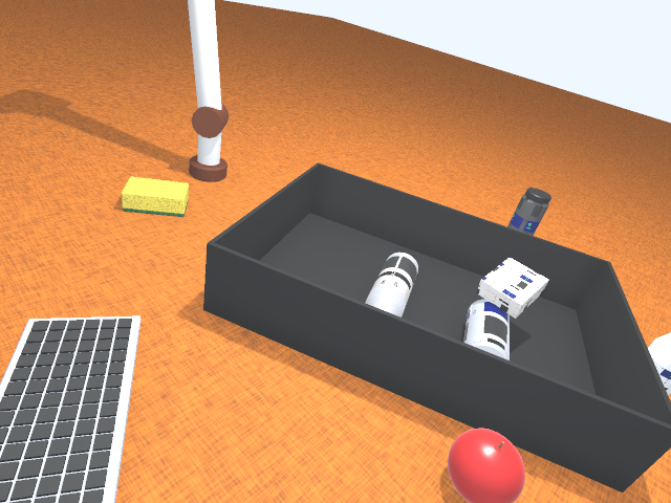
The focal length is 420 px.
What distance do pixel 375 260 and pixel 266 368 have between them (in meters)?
0.36

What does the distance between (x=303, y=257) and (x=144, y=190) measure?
13.08 inches

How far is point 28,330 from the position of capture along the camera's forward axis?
1.709 feet

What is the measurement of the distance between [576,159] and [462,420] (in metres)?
1.78

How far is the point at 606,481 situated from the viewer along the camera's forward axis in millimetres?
521

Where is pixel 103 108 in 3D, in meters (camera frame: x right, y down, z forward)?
(-0.679, -0.419, 1.237)

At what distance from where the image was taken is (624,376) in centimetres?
59.6

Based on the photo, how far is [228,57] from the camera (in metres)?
2.23

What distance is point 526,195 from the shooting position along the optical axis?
986 mm

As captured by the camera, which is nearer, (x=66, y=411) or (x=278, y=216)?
(x=66, y=411)

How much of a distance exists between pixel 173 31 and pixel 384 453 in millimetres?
2734

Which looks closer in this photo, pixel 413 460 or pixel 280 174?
pixel 413 460

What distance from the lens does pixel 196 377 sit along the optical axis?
0.53 m

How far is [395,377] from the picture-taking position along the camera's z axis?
562 mm

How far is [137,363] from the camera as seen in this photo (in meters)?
0.53

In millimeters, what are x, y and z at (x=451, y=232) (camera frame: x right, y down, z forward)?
(236, -40, 862)

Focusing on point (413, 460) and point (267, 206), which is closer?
point (413, 460)
